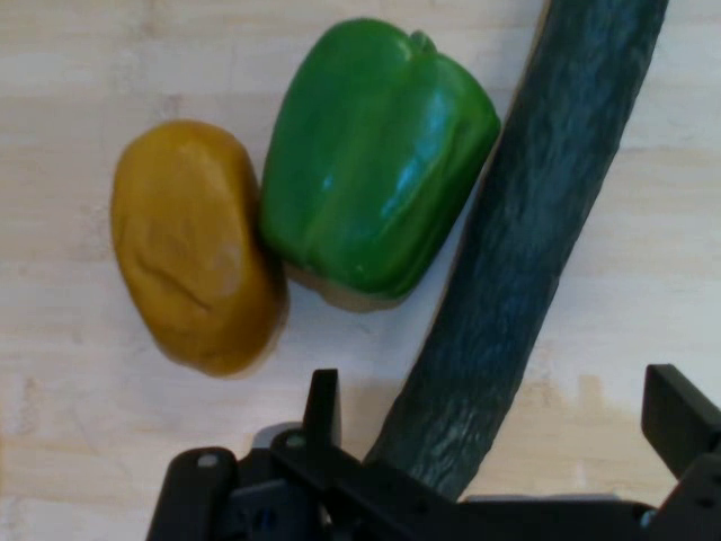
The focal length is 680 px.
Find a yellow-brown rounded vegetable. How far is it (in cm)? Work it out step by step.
Location: (197, 248)
Endpoints: (159, 125), (230, 374)
Apparent size = √((230 - 159)² + (374 - 125)²) = 259 px
Actual size ≈ 8.6 cm
Distance from the camera = focal length · actual size / apparent size = 680 · 8.6 / 259 = 22.6 cm
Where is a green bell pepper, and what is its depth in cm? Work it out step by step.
Location: (377, 157)
Endpoints: (281, 110), (464, 202)
Apparent size = √((464 - 281)² + (202 - 110)²) = 205 px
Actual size ≈ 6.5 cm
Distance from the camera = focal length · actual size / apparent size = 680 · 6.5 / 205 = 21.6 cm
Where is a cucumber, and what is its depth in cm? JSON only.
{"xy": [542, 227], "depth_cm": 22.1}
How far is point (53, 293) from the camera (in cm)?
28.4
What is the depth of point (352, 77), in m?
0.204
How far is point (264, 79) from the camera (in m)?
0.277
